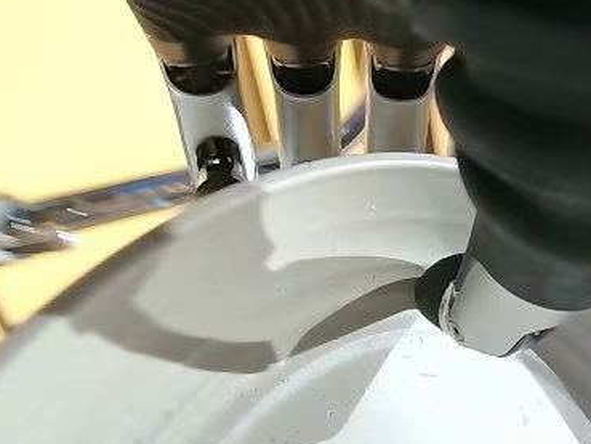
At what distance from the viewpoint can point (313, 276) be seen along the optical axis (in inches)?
4.24

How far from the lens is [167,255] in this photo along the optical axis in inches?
3.25

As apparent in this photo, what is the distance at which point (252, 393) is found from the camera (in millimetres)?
110

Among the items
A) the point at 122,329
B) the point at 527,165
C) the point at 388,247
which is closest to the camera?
the point at 527,165

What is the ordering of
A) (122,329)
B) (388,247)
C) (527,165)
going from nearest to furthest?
1. (527,165)
2. (122,329)
3. (388,247)

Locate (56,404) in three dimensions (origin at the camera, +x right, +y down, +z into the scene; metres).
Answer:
(-0.037, 0.028, 0.077)

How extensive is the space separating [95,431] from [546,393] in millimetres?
122

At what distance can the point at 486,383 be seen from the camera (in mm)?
134

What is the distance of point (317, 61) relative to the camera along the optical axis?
0.379ft

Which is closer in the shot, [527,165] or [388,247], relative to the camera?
[527,165]

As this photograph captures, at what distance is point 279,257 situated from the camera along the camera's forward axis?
0.10 metres

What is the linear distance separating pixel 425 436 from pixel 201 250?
80mm

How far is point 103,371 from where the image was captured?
83 mm

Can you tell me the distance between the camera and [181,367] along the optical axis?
9.5cm

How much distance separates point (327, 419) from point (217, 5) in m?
0.09

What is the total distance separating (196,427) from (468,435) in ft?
0.24

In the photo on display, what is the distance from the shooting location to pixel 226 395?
0.10 metres

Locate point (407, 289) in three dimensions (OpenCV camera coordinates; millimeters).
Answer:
(29, 17, 126)

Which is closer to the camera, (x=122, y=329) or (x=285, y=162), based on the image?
(x=122, y=329)

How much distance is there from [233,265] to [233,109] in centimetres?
4.8

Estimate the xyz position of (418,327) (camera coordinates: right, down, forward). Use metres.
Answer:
(0.034, 0.029, 0.132)

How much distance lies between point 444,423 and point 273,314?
5.9cm

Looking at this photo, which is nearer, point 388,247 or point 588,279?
point 588,279
